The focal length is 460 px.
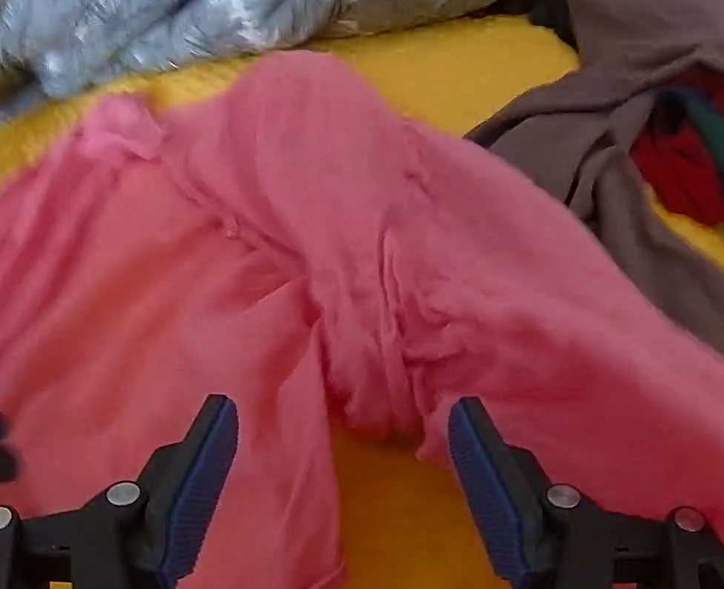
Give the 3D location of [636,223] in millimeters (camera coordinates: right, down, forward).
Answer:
(149, -38, 211)

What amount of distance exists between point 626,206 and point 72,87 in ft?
2.36

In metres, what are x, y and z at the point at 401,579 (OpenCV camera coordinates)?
(0.017, 0.116, 0.158)

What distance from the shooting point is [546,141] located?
24.9cm

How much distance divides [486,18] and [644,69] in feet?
0.77

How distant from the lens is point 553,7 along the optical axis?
1.245 ft

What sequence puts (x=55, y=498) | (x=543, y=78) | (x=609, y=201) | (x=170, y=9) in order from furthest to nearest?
(x=170, y=9)
(x=543, y=78)
(x=609, y=201)
(x=55, y=498)

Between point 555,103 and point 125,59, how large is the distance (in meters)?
0.54

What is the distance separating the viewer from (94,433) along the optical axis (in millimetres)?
189

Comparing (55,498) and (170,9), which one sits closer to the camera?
(55,498)

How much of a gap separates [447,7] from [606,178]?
31.8 cm

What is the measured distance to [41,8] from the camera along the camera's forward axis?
1.192 ft

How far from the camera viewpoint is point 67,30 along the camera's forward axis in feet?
1.33

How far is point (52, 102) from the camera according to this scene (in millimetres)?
567

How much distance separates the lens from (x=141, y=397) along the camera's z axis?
0.20 metres

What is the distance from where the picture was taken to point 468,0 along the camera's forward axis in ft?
1.34

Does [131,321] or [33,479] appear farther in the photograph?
[131,321]

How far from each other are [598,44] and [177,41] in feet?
1.51

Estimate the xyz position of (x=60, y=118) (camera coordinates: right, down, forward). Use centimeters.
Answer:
(-44.1, -25.6, 52.0)

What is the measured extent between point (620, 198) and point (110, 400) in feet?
0.94

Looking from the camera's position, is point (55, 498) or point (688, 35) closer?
point (55, 498)

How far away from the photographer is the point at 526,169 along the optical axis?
24.0 cm

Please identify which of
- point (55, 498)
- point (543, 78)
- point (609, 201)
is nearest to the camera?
point (55, 498)
